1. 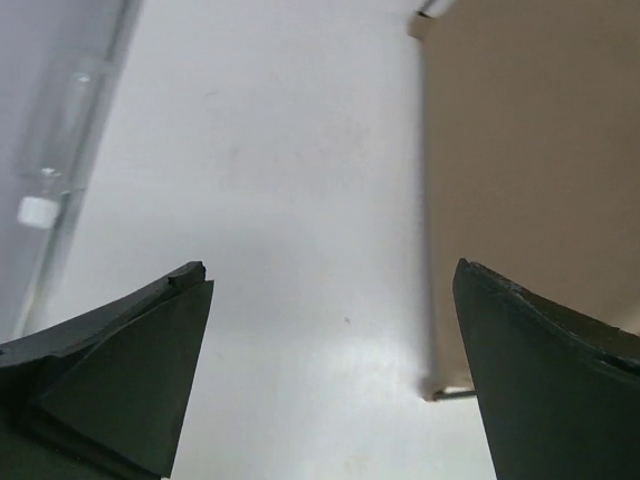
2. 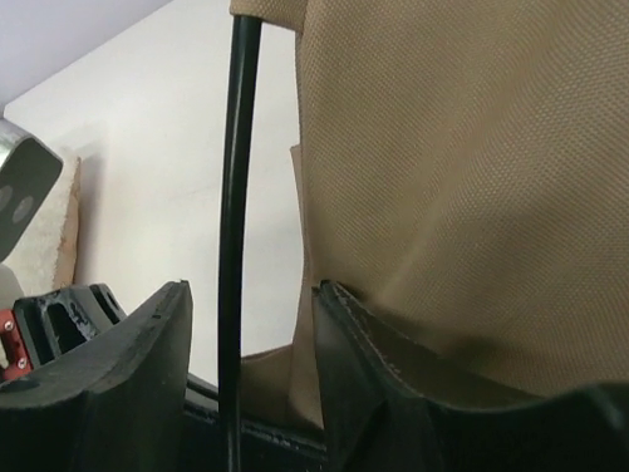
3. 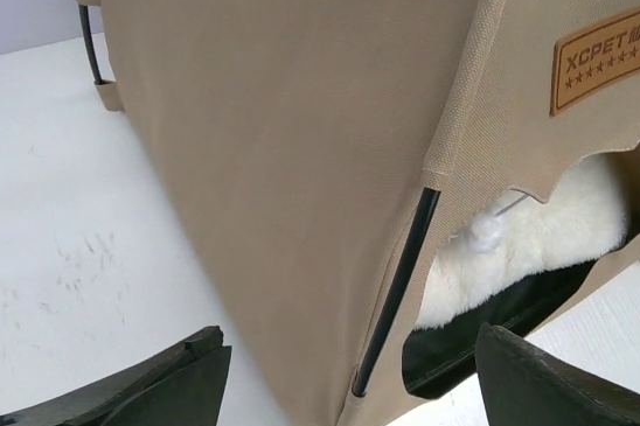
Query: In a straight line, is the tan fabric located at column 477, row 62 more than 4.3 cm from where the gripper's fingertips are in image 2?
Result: yes
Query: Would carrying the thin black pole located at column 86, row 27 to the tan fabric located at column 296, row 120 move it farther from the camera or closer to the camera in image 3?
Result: closer
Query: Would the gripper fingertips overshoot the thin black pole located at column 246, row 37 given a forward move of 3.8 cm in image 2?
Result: yes
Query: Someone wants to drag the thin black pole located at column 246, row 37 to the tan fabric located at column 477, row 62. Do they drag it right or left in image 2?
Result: right
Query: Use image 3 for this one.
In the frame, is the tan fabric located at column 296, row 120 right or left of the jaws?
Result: left
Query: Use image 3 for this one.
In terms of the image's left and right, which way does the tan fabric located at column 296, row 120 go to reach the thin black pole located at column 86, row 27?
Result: left
